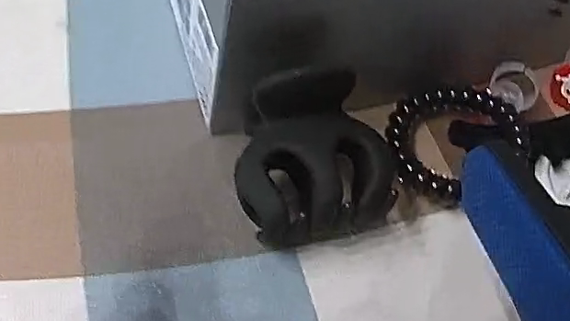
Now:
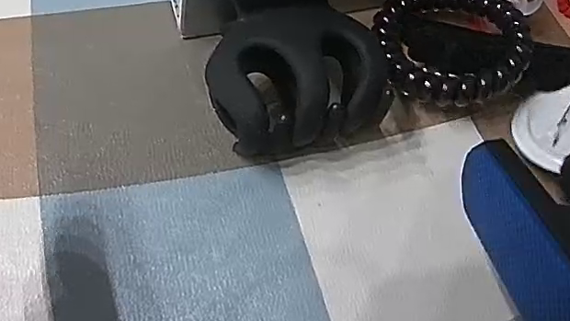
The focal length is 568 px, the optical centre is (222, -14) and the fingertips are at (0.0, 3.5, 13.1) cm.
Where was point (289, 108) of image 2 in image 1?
[306, 204]
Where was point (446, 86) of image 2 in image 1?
[446, 186]
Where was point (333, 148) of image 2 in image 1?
[344, 236]
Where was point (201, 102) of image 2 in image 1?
[228, 195]
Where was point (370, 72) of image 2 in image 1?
[379, 171]
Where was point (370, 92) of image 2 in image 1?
[379, 188]
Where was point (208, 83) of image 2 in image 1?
[235, 181]
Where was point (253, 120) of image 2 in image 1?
[274, 212]
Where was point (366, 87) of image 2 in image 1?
[375, 185]
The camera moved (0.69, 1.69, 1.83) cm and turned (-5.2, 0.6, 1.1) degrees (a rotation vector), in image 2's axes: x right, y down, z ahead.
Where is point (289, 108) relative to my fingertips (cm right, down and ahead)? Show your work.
Match in image 1: (306, 204)
Lens distortion: too large to triangulate
Depth: about 13.9 cm
Right of the camera = (x - centre x) * depth / focal length = (289 - 222) * 13.9 / 568 = 1.6 cm
Down from the camera = (y - centre y) * depth / focal length = (108 - (-14)) * 13.9 / 568 = 3.0 cm
Offset = (right, down, depth) - fingertips = (1.6, 3.0, 13.9) - (0.0, 3.5, 13.1) = (1.6, -0.5, 0.8) cm
Would the fingertips close on that exact spot? maybe
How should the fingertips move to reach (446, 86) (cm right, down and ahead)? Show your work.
Match in image 1: (446, 186)
Lens distortion: too large to triangulate
Depth: about 15.4 cm
Right of the camera: about 6.5 cm
Down from the camera: about 2.9 cm
Offset = (right, down, depth) - fingertips = (6.5, 2.9, 15.4) - (0.0, 3.5, 13.1) = (6.5, -0.6, 2.3) cm
Would the fingertips close on that exact spot? no
